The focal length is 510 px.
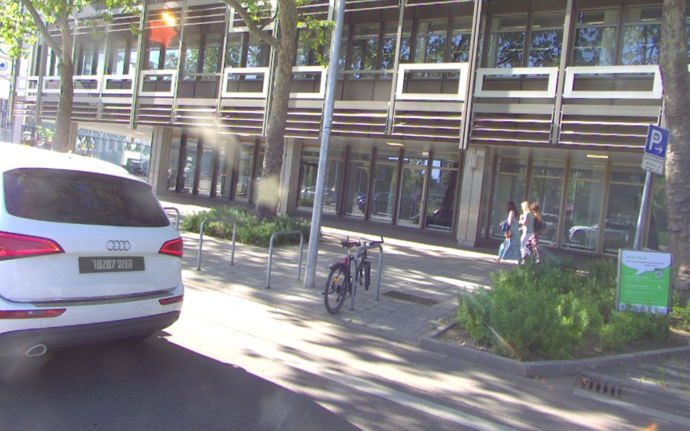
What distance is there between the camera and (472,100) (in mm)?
15275

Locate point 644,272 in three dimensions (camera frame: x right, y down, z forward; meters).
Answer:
(4.24, 0.78, 7.44)

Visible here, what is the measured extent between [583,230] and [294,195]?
11.8 meters

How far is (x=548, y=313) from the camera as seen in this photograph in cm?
702

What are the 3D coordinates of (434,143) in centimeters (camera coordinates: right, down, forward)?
(301, -234, 1731)

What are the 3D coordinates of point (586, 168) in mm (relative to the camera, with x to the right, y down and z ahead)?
(8789, -1679, 18932)

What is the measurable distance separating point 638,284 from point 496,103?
9.63 m

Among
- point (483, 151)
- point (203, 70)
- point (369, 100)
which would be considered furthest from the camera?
point (203, 70)

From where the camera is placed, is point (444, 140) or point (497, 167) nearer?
point (444, 140)

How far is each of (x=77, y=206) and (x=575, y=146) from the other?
14.1 meters

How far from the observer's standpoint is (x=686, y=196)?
8995mm

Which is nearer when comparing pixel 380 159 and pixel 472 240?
pixel 472 240

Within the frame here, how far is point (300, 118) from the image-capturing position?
64.0ft

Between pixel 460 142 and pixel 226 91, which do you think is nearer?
pixel 460 142

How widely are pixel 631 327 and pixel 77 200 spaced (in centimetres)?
691

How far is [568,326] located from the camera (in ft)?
20.2

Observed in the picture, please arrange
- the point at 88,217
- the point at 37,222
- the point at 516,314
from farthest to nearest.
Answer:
the point at 516,314, the point at 88,217, the point at 37,222

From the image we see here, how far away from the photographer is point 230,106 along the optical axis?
65.2 ft

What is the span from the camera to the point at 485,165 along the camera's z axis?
1671 centimetres

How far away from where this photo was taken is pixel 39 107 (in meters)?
26.0

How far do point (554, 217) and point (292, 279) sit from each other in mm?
15932

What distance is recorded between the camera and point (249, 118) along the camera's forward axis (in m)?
20.7

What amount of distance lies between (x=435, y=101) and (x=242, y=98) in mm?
7760
